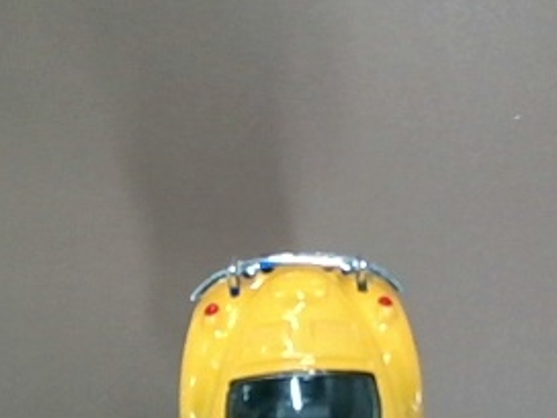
How far back from the lens is the surface at 248,80? Measure in centimetres. Leave out the unit.
27.0

Find the depth of the surface at 318,130. Measure in centimetres. Leave out the unit.
27.0

Tell me the distance from the viewpoint to the surface at 345,171. Measure in centimetres. Leave out the unit.
27.0

